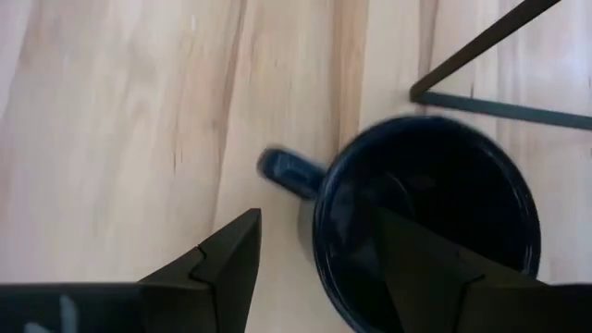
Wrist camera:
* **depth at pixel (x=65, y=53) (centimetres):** 19
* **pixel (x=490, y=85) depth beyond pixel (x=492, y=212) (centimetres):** 9
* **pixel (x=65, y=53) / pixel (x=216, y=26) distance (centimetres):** 10
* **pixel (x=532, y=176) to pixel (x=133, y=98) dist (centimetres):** 29
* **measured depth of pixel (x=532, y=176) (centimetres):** 23
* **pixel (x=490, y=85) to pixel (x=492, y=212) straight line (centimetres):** 13
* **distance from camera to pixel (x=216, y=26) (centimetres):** 21
